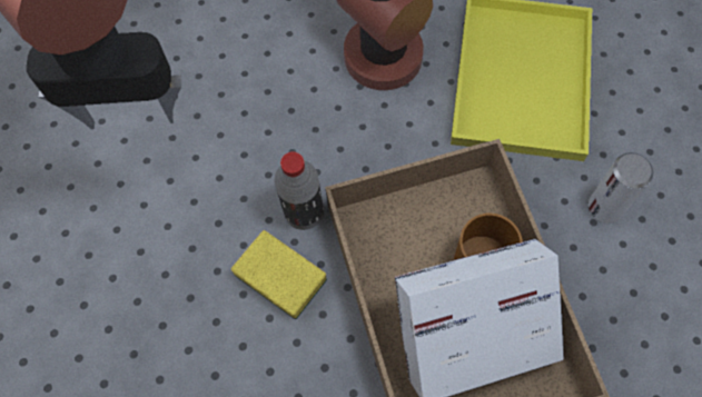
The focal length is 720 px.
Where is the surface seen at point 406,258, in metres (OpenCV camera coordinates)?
(0.080, 0.086, 1.035)

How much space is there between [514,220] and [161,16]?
0.674m

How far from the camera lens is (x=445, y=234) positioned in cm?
104.8

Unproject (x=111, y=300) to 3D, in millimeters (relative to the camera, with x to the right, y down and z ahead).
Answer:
(-334, 143, 1028)

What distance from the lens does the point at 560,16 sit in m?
1.195

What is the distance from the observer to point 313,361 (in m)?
0.984

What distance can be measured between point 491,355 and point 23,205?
71.1 cm

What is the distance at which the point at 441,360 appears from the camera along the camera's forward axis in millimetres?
879

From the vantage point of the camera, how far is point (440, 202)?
106.8 cm

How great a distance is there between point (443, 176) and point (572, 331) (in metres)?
0.296

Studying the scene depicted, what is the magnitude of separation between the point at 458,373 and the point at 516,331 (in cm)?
8.9

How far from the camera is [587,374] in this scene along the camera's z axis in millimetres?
916

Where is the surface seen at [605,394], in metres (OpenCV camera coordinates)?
(0.316, 0.243, 0.880)

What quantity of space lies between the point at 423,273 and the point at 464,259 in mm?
58

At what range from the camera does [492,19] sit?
1.198 metres

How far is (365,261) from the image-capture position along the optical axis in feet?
3.395

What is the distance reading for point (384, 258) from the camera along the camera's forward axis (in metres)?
1.036

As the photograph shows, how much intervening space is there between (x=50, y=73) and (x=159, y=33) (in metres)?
0.504
